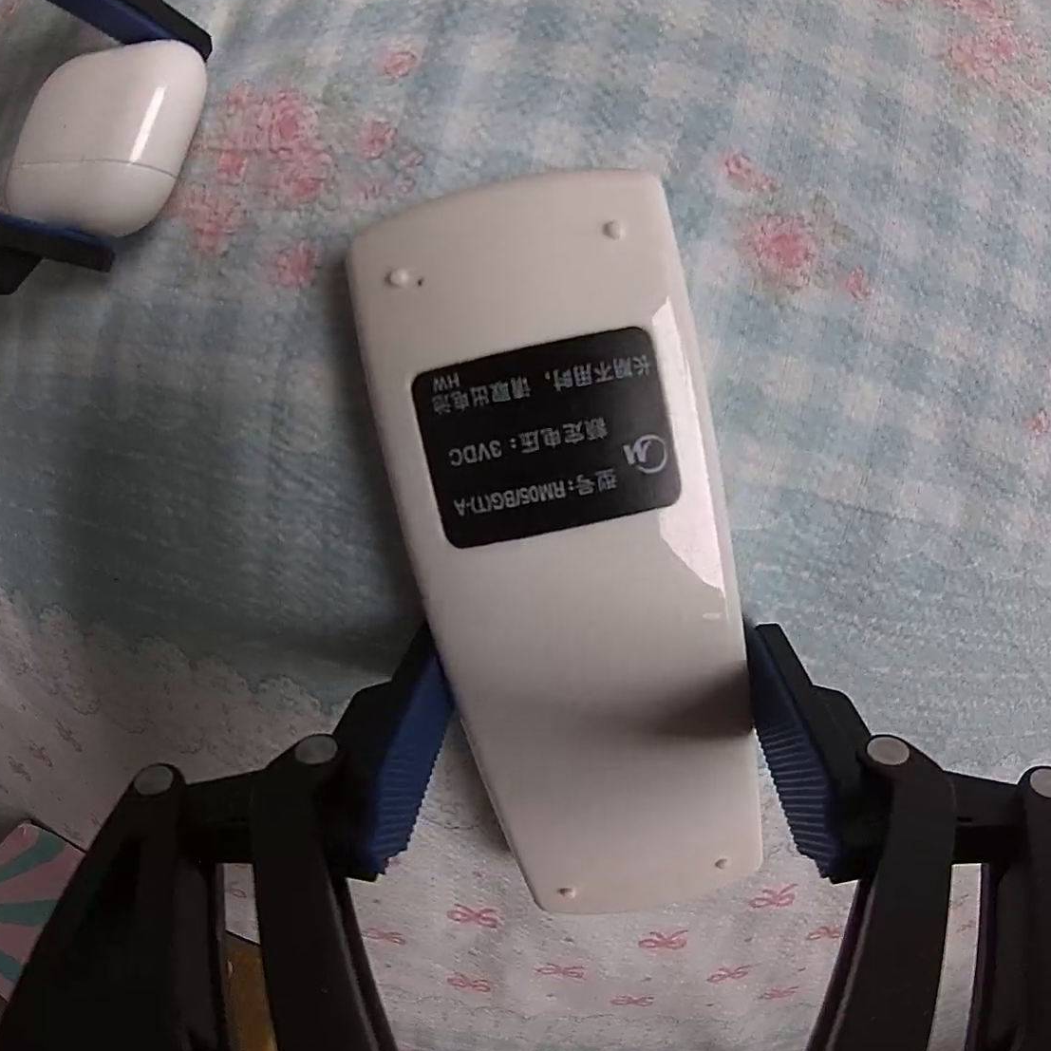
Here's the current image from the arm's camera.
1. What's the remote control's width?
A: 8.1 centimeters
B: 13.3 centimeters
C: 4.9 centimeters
C: 4.9 centimeters
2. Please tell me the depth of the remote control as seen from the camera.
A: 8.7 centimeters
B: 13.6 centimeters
A: 8.7 centimeters
